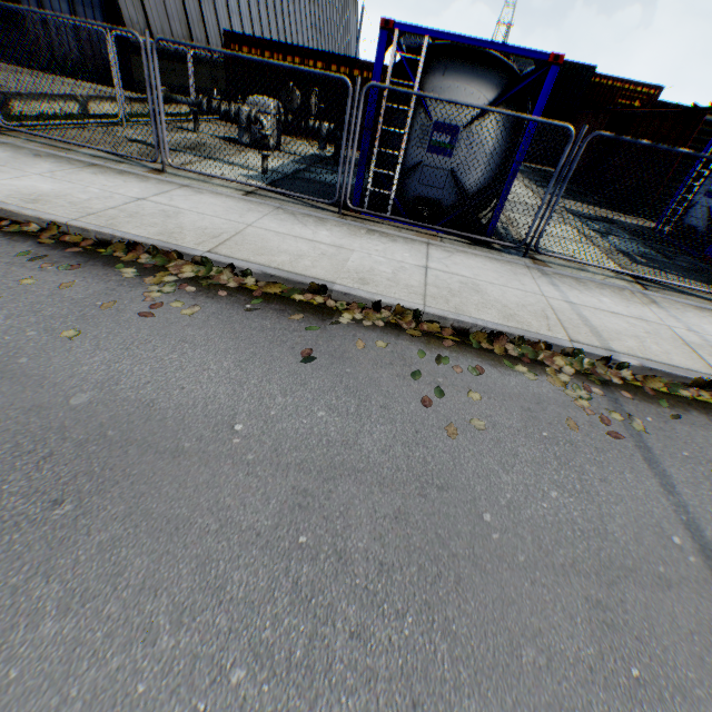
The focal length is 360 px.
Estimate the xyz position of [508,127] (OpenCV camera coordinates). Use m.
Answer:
(2.54, -3.80, 5.91)

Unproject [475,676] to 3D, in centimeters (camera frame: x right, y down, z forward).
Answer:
(60, 160, 177)

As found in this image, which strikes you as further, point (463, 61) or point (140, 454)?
point (463, 61)

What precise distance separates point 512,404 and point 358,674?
8.65 feet

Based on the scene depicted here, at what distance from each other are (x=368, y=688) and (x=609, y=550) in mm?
1876

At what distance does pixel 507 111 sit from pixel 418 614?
22.8ft

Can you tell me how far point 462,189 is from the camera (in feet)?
21.5

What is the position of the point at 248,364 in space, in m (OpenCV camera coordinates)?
(-1.01, 0.08, 3.36)

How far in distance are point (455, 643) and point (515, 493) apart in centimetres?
118

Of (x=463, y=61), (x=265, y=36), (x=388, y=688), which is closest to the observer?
(x=388, y=688)

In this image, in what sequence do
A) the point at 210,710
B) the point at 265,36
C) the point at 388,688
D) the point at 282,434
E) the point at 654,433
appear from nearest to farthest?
the point at 210,710, the point at 388,688, the point at 282,434, the point at 654,433, the point at 265,36

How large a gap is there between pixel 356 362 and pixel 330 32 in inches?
1819

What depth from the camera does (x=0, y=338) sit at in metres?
3.06

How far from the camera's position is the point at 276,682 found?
1.63 m

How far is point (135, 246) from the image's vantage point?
15.3ft

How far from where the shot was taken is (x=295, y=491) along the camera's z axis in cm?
240

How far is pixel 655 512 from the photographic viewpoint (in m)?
2.79

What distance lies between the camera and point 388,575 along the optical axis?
2080 millimetres

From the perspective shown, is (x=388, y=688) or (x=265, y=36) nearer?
(x=388, y=688)

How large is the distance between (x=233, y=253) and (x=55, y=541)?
3746 millimetres

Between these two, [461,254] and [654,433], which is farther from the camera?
[461,254]

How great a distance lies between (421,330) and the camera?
14.5 feet

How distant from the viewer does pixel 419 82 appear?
20.2ft
